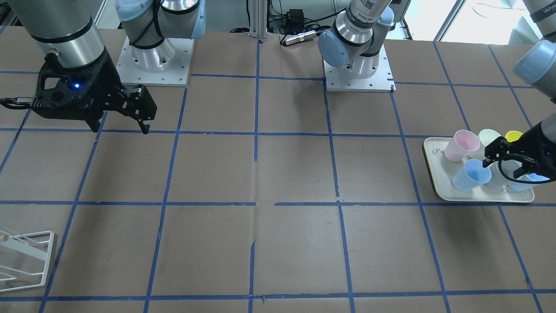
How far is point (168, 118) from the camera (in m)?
0.984
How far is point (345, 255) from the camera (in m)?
0.795
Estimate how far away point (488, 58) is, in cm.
120.0
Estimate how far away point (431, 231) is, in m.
0.835
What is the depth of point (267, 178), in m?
0.896
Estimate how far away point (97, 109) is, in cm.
40.6
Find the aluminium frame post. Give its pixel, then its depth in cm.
(258, 8), 109.0 cm
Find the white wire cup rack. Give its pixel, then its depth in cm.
(24, 258), 74.6 cm
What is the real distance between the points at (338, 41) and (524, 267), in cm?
78.8
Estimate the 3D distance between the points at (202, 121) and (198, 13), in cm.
32.5
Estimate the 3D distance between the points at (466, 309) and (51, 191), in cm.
113.1
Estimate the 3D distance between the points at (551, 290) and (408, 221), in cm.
37.8
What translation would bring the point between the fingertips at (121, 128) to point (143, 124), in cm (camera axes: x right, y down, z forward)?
5.1, -0.5, -2.1
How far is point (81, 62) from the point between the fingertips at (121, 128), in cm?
18.0
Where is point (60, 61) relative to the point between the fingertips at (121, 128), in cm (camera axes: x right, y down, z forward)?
1.1, -7.0, -17.5
